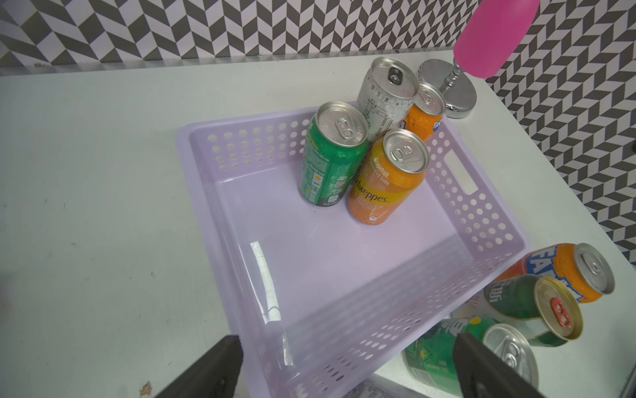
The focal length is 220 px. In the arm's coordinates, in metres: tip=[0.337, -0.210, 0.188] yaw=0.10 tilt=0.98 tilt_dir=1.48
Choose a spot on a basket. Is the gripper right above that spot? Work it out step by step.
Basket: pixel (344, 275)
Where the gripper would land: (295, 339)
Error right in the picture ≈ 0.057 m
Error up in the picture ≈ 0.068 m
Picture right, in the arm's axes = (cos(yaw), sin(yaw)) = (cos(0.10), sin(0.10)) = (0.995, 0.100)
Picture up, in the arm's axes = (-sin(yaw), cos(yaw)) = (-0.100, 0.995)
Move = error right × picture right + error up × picture up = 0.057 × (0.995, 0.100) + 0.068 × (-0.100, 0.995) = (0.050, 0.073) m
New position = tip + move = (0.337, -0.210) + (0.050, 0.073) = (0.387, -0.137) m
Distance to move = √(0.050² + 0.073²) = 0.088 m
Lined up (within 0.02 m)? 0.088 ≥ 0.02, so no
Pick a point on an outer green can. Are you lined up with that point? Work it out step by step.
Outer green can: pixel (434, 351)
Where the gripper would land: (295, 339)
Error right in the picture ≈ 0.129 m
Error up in the picture ≈ -0.010 m
Picture right, in the arm's axes = (cos(yaw), sin(yaw)) = (cos(0.10), sin(0.10)) = (0.995, 0.100)
Picture up, in the arm's axes = (-sin(yaw), cos(yaw)) = (-0.100, 0.995)
Move = error right × picture right + error up × picture up = 0.129 × (0.995, 0.100) + (-0.010) × (-0.100, 0.995) = (0.129, 0.003) m
New position = tip + move = (0.337, -0.210) + (0.129, 0.003) = (0.466, -0.207) m
Distance to move = √(0.129² + 0.003²) = 0.129 m
Lined up (within 0.02 m)? 0.129 ≥ 0.02, so no
